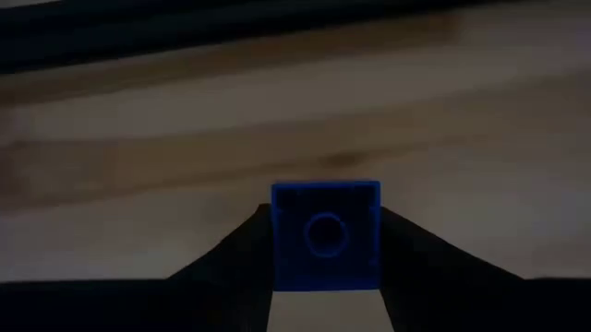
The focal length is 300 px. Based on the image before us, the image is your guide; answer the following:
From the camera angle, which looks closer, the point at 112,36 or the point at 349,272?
the point at 349,272

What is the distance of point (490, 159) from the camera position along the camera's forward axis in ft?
0.475

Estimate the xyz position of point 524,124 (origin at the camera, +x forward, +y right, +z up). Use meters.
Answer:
(0.145, 0.111, 0.022)

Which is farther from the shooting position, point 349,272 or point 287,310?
point 287,310

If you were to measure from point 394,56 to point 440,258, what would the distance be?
0.108m

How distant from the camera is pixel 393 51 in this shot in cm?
14.3

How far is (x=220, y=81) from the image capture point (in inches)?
5.63

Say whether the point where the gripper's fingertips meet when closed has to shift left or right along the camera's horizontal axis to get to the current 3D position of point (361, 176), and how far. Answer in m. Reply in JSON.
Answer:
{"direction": "right", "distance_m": 0.021}

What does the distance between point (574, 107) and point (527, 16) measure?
50 mm

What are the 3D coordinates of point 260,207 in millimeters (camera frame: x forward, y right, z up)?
(144, -18, -18)

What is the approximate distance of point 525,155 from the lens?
0.145 meters

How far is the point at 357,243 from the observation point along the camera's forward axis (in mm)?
90

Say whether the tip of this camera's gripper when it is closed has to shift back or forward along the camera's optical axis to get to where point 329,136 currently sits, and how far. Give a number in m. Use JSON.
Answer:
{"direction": "forward", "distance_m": 0.034}

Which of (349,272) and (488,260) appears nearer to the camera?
(349,272)

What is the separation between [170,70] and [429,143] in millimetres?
130

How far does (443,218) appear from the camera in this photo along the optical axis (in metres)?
0.145

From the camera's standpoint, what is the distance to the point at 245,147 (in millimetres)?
144

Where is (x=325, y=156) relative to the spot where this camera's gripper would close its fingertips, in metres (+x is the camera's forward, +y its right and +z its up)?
(0.034, 0.003, 0.025)

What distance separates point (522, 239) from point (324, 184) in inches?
4.74

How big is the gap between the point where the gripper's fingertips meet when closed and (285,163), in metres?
0.043

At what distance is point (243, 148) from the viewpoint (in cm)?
14.4

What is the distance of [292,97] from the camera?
0.471 feet

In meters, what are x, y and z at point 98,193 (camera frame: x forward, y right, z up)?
(0.143, -0.096, -0.012)

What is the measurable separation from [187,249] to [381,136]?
109 mm

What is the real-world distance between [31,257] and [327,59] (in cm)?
17.3
